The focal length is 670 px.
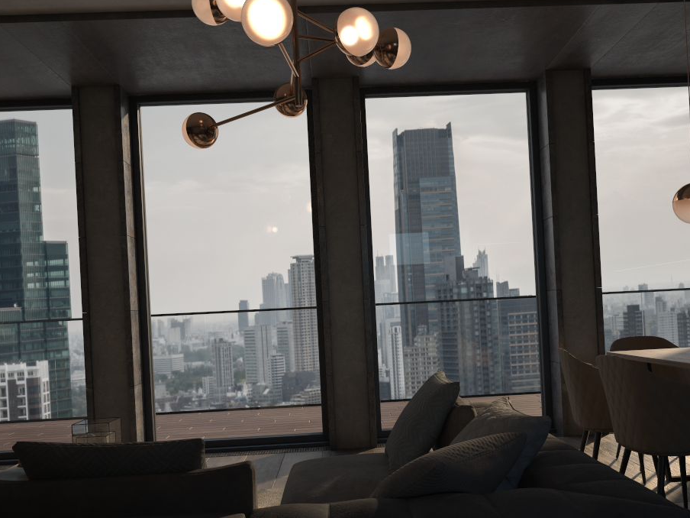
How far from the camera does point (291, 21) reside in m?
2.53

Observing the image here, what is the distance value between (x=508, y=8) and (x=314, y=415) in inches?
135

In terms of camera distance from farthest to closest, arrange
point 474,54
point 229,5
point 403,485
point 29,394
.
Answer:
1. point 29,394
2. point 474,54
3. point 229,5
4. point 403,485

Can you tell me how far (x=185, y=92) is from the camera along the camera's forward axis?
579 centimetres

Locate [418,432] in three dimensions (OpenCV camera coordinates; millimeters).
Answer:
(319, 748, 2864)

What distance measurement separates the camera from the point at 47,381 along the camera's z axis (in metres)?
5.64

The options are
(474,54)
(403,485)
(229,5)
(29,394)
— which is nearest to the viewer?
(403,485)

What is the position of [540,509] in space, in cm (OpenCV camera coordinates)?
(48, 62, 161)

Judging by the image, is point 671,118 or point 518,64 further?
point 671,118

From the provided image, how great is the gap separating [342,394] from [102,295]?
2078 millimetres

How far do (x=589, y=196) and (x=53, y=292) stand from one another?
4.53 metres

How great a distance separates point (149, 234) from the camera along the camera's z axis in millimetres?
5755

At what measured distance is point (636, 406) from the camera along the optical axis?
9.73 ft

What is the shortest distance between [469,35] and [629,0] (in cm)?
105

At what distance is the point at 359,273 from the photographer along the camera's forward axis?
18.0ft

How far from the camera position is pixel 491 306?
5750mm

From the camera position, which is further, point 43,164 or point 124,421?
point 43,164

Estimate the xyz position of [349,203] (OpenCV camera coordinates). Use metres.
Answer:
(0.04, -0.45, 5.53)

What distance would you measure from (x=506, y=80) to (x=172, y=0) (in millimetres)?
2890

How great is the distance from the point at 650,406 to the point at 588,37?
121 inches

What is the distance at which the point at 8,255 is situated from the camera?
5.72 metres

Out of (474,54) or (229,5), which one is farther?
(474,54)

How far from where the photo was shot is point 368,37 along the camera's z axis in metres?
2.82
